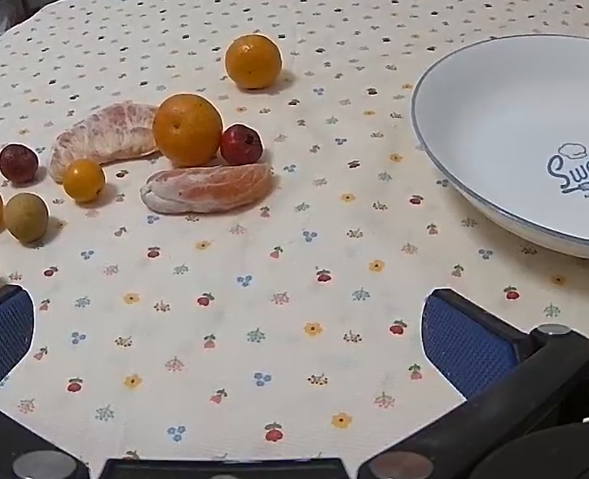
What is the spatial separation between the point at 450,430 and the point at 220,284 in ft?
0.739

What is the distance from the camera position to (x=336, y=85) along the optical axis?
16.45 inches

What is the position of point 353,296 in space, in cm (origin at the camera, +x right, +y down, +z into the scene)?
(2.7, 2.6, 27.6)

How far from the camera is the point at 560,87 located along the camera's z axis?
0.363m

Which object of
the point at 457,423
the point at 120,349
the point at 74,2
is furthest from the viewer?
the point at 74,2

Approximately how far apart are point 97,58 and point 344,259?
325 millimetres

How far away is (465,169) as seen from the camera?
321mm

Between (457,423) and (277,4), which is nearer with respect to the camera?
(457,423)

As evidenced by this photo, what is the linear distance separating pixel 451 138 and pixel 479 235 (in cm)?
6.4

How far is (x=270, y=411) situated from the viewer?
0.235 m

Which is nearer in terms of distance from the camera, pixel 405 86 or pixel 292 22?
pixel 405 86

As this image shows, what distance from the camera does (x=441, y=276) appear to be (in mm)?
280

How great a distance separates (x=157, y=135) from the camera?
0.348 metres

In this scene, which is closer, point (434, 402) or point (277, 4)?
point (434, 402)

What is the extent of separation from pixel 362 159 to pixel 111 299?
16.3cm

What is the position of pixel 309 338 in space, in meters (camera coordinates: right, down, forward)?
(0.007, 0.043, 0.261)

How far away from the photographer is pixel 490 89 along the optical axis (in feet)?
1.189

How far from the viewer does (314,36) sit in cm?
48.7

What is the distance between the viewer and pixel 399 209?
31.7 centimetres

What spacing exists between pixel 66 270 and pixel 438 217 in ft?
0.639

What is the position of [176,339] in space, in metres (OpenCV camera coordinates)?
(-0.051, 0.045, 0.265)

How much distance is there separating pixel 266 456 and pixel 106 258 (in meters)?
0.143

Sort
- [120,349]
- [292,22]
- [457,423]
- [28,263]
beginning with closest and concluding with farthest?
[457,423]
[120,349]
[28,263]
[292,22]
